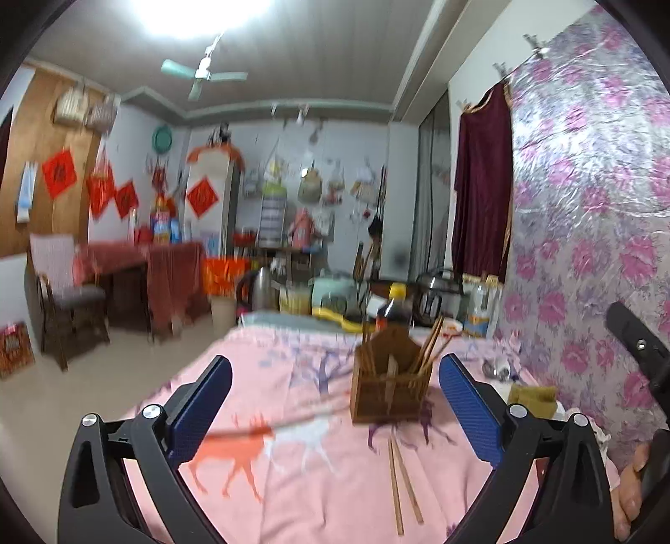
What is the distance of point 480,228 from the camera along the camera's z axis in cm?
109.4

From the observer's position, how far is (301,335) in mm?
841

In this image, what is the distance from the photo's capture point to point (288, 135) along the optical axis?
8.287 ft

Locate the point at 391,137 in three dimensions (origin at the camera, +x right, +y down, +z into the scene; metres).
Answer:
(0.572, -1.535, 2.335)

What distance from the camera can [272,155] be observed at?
8.421ft

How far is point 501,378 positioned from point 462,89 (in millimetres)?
1658

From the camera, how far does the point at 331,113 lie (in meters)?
2.299

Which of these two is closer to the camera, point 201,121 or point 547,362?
point 547,362

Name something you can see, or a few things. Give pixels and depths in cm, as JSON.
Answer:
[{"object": "wooden holder", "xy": [392, 387], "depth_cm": 45.6}, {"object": "yellow-green cloth", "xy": [532, 397], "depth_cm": 41.8}, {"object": "counter", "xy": [293, 481], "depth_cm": 30.4}, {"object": "yellow pan", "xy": [351, 326], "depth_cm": 95.8}, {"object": "dark sauce bottle", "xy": [394, 308], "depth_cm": 52.4}]

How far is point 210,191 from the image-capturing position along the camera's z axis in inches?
91.26

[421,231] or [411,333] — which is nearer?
[411,333]

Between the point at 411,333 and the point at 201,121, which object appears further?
the point at 201,121

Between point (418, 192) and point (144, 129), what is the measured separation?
312.3cm

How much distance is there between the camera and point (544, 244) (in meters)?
0.623

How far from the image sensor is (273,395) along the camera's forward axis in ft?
1.724

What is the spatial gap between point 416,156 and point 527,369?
2.339 meters

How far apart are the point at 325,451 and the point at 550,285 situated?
773 millimetres

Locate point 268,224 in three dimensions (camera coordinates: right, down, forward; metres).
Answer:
(-0.644, -0.573, 2.343)
